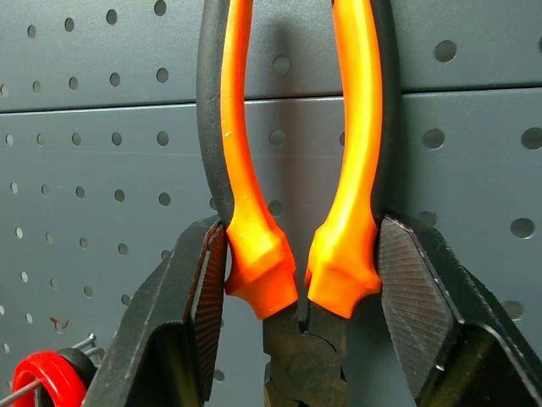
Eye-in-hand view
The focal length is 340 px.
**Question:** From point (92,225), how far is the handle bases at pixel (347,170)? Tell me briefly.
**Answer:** About 13.8 cm, straight-line.

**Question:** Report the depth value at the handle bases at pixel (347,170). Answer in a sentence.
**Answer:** The depth is 8.4 cm.

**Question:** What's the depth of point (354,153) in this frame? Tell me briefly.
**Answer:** Roughly 8.3 cm from the viewpoint.

